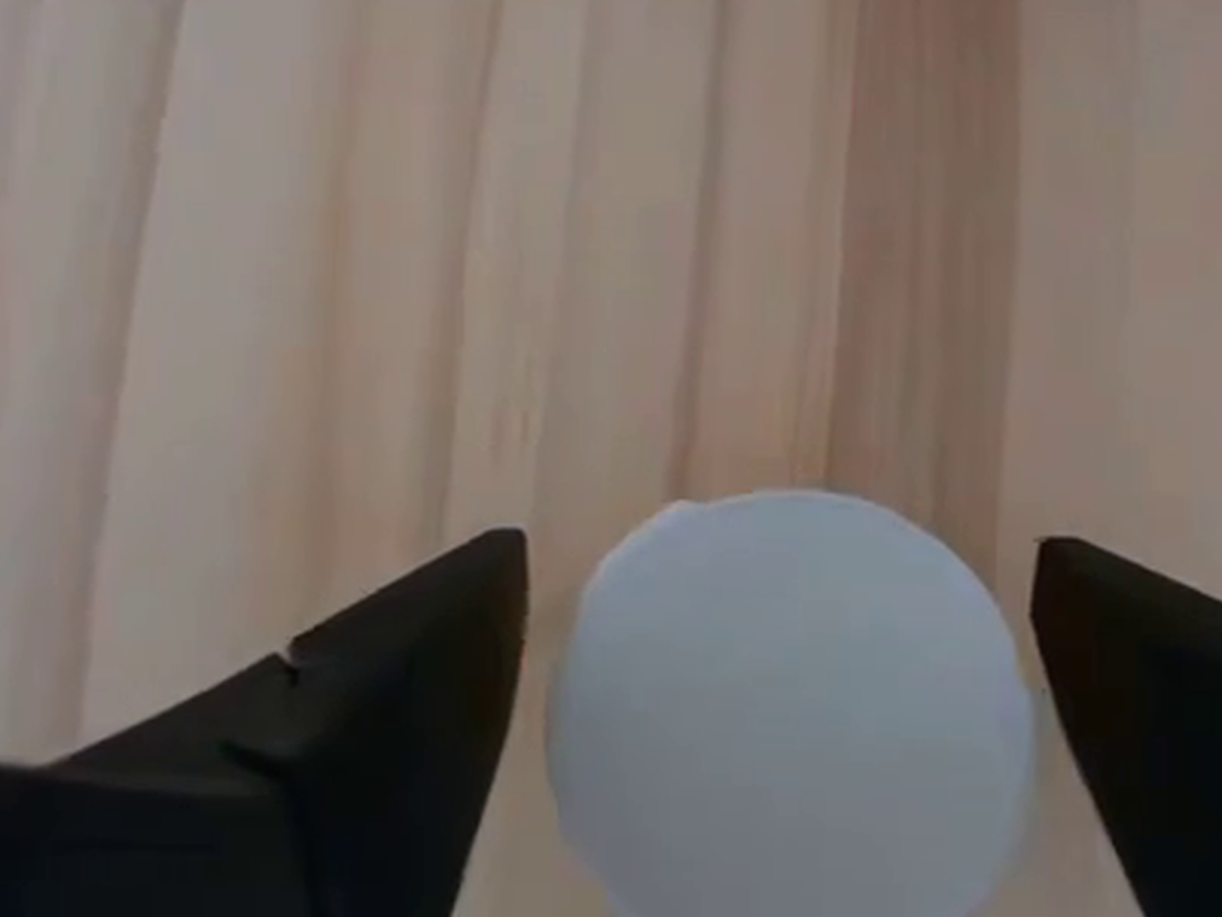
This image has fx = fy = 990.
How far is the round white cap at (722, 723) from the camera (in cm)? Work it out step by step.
Real size ≈ 4.2 cm
Edges: (550, 723), (1031, 723)
Size in the image = 1031 − 550 = 481 px
Distance = focal length × real size / size in the image = 990 × 4.2 / 481 = 8.6 cm
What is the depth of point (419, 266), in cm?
15.7
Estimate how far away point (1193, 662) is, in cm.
7.8
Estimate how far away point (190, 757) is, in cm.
6.0
